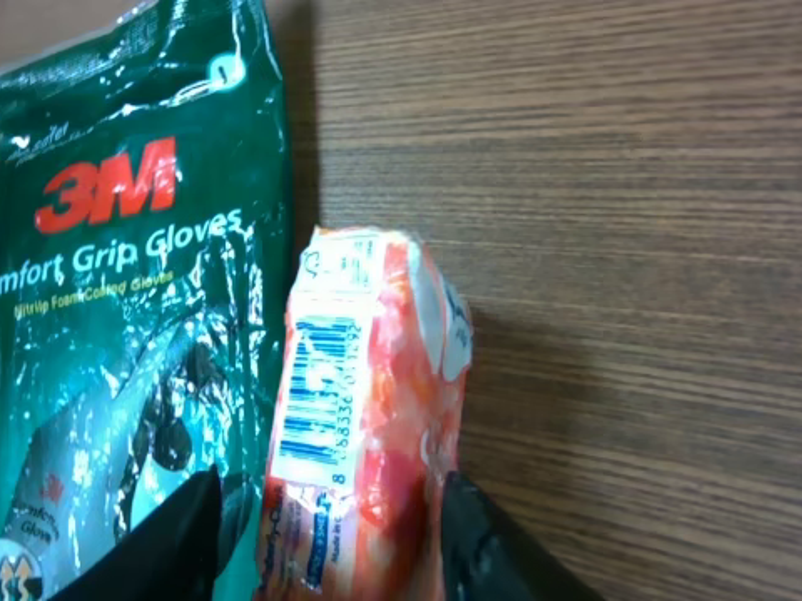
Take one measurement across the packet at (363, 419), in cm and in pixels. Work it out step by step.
True size: about 3.6 cm
Edges: (275, 409), (456, 431)
Size in pixels = sqrt((456 - 275)^2 + (431 - 409)^2) = 182 px
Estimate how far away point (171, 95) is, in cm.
19.3
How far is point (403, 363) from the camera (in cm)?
9.2
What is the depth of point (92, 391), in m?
0.166
